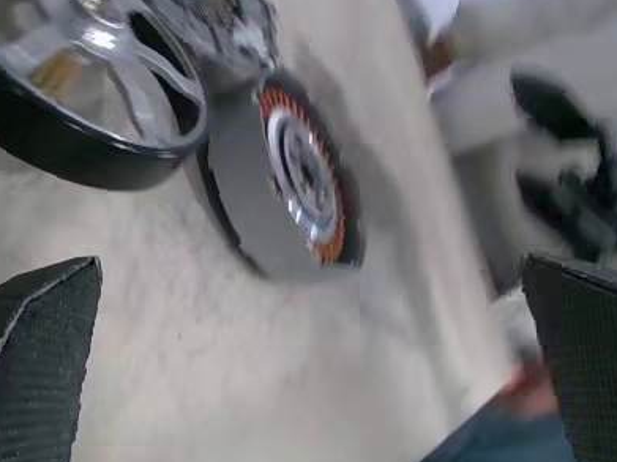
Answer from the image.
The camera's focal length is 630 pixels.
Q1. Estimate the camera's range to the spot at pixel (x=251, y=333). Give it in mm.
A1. Approximately 224 mm

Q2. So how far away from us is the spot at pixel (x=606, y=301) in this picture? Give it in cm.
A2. Approximately 8.1 cm

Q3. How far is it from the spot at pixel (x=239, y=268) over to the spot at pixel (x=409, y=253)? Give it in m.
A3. Approximately 0.252 m

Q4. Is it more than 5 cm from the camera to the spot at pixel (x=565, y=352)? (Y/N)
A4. Y

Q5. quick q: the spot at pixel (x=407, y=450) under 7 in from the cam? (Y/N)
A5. N

